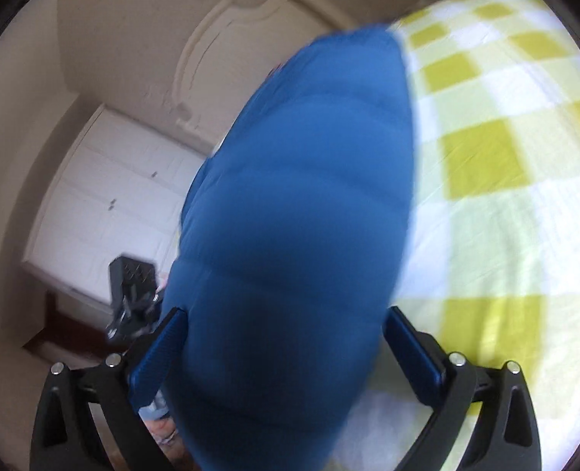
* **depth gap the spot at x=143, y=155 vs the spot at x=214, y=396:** 5.7 ft
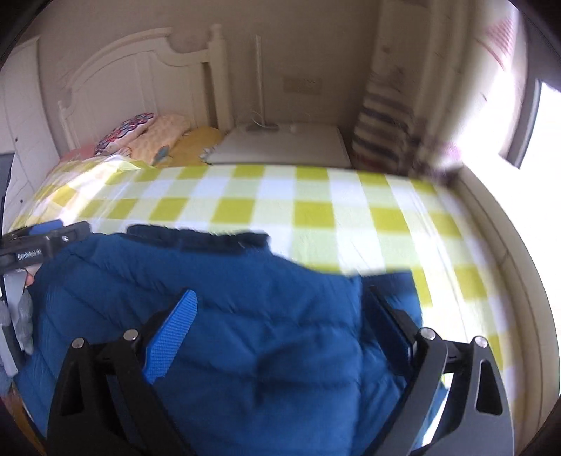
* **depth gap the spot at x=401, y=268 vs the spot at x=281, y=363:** 0.3 ft
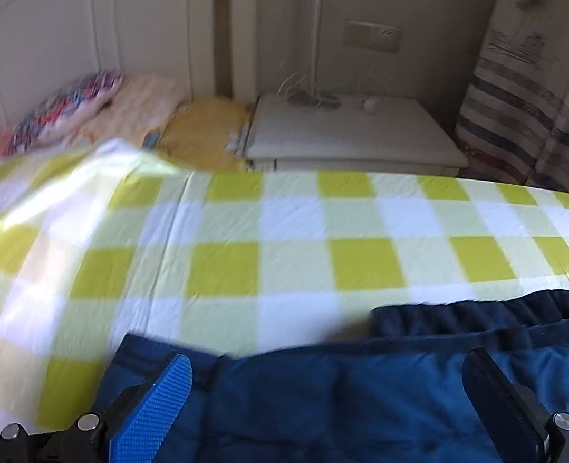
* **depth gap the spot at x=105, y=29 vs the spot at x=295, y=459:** 2.0 ft
